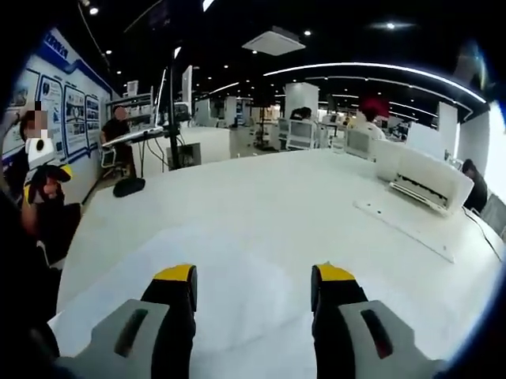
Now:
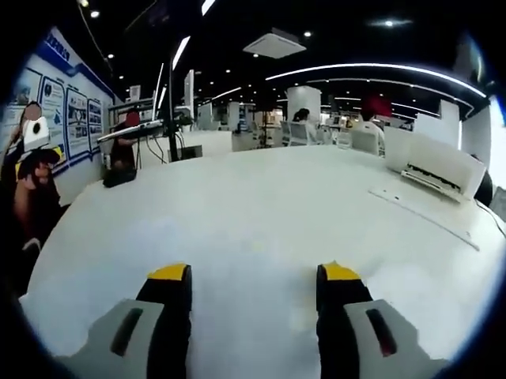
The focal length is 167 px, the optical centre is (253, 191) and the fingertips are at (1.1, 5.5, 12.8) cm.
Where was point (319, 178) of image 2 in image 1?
[311, 190]
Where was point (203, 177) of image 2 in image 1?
[206, 185]
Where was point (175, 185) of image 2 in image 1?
[180, 194]
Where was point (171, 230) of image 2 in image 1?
[177, 239]
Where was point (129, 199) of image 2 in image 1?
[138, 209]
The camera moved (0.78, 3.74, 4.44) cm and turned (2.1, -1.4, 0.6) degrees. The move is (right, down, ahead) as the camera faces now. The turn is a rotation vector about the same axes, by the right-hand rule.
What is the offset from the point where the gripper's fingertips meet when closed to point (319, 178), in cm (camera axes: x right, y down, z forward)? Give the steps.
Same point in image 1: (311, 190)
Lens distortion: small
With the camera's turn undone = (311, 190) rotated by (-2.1, 1.4, -0.6) degrees = (316, 196)
Disparity in y = 196 - 178 = 18 px
Pixels from centre = 196 - 191 = 5 px
Depth = (focal length * move down - pixels from centre * move ahead) / disparity = (167 * 3.74 - 5 * 4.44) / 18 = (624.58 - 22.2) / 18 = 602.38 / 18 = 33.5 cm
Right of the camera ≈ 13.9 cm
Down from the camera ≈ -2.9 cm
From the fingertips = (right, down, depth) - fingertips = (13.9, -2.9, 33.5) - (1.1, 5.5, 12.8) = (12.8, -8.4, 20.7) cm
If I closed now, would that point be between the fingertips? no
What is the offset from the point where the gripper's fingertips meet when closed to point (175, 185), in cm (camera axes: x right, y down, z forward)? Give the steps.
Same point in image 1: (180, 194)
Lens distortion: too large to triangulate
Depth by eye ≈ 29.2 cm
Right of the camera ≈ -14.9 cm
Down from the camera ≈ -1.3 cm
From the fingertips = (right, down, depth) - fingertips = (-14.9, -1.3, 29.2) - (1.1, 5.5, 12.8) = (-16.0, -6.8, 16.4) cm
If I closed now, would that point be between the fingertips? no
